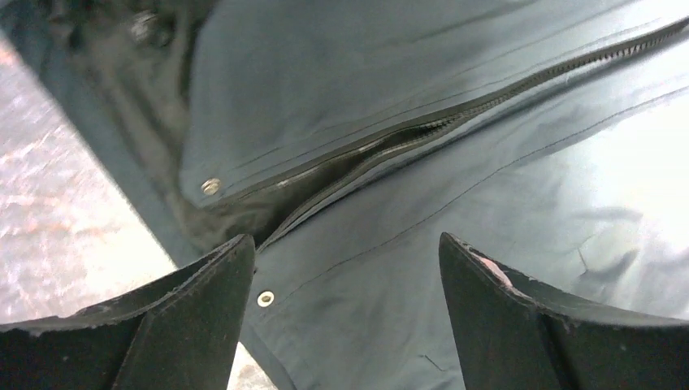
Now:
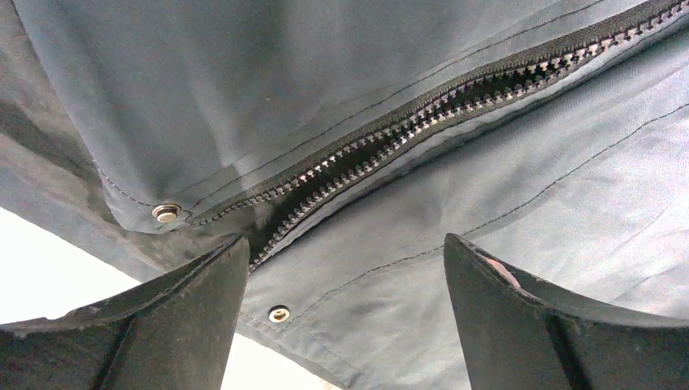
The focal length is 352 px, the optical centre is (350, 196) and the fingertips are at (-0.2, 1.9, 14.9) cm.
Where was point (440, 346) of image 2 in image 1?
[386, 352]
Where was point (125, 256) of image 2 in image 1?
[168, 223]
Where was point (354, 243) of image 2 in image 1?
[329, 237]
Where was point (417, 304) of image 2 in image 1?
[366, 302]
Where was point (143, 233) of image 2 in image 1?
[189, 203]
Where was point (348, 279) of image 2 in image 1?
[320, 271]
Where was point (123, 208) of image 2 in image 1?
[189, 177]
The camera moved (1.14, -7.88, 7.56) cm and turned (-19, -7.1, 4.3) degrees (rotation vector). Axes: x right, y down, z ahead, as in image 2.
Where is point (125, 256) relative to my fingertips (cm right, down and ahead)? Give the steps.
Match in image 1: (168, 223)
Lens distortion: small
With the camera's turn undone = (168, 223) rotated by (19, 7.1, -4.3) degrees = (215, 118)
Disparity in y = 118 - 256 = -138 px
Pixels from centre = 118 - 196 = -78 px
Depth = (focal length × move down - pixels from centre × move ahead) / disparity = (352 × (-7.88) - (-78) × 7.56) / (-138) = (-2773.76 - (-589.68)) / (-138) = -2184.08 / (-138) = 15.8 cm
Right of the camera = (x - centre x) × depth / focal length = (125 - 350) × 15.8 / 352 = -10.1 cm
Down from the camera = (y - centre y) × depth / focal length = (256 - 196) × 15.8 / 352 = 2.7 cm
Offset = (right, down, depth) - fingertips = (-10.1, 2.7, 15.8) - (-0.2, 1.9, 14.9) = (-9.9, 0.8, 0.9) cm
If I closed now, would that point be between the fingertips? no
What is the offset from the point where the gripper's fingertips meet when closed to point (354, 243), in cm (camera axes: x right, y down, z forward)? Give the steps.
Match in image 1: (329, 237)
Lens distortion: small
With the camera's turn undone = (329, 237) rotated by (19, 7.1, -4.3) degrees = (372, 119)
Disparity in y = 119 - 243 = -124 px
Pixels from centre = 119 - 196 = -77 px
Depth = (focal length × move down - pixels from centre × move ahead) / disparity = (352 × (-7.88) - (-77) × 7.56) / (-124) = (-2773.76 - (-582.12)) / (-124) = -2191.64 / (-124) = 17.7 cm
Right of the camera = (x - centre x) × depth / focal length = (354 - 350) × 17.7 / 352 = 0.2 cm
Down from the camera = (y - centre y) × depth / focal length = (243 - 196) × 17.7 / 352 = 2.4 cm
Offset = (right, down, depth) - fingertips = (0.2, 2.4, 17.7) - (-0.2, 1.9, 14.9) = (0.4, 0.5, 2.8) cm
If I closed now, would that point be between the fingertips? no
